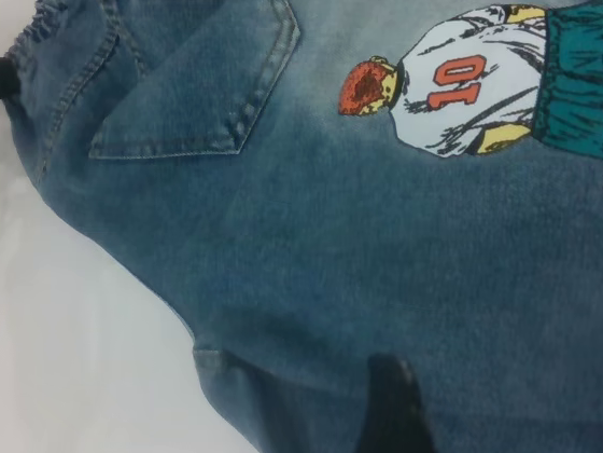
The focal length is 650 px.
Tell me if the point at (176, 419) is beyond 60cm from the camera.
no
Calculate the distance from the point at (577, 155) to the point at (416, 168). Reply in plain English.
It's about 3.6cm.
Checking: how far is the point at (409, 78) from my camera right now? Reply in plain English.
16.9cm, roughly.
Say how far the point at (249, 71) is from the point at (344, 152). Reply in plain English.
Estimated: 3.9cm.
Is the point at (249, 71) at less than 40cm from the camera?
yes
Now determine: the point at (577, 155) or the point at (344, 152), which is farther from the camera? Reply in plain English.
It's the point at (344, 152).
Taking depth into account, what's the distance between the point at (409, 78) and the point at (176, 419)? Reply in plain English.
Estimated: 19.2cm.
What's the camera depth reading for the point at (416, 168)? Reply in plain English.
Close to 16.3cm.
